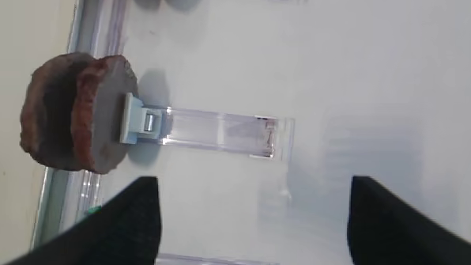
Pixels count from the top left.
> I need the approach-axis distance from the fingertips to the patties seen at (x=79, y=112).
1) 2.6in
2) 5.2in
2)
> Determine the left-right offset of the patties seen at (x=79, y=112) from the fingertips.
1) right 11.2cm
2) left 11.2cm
2)
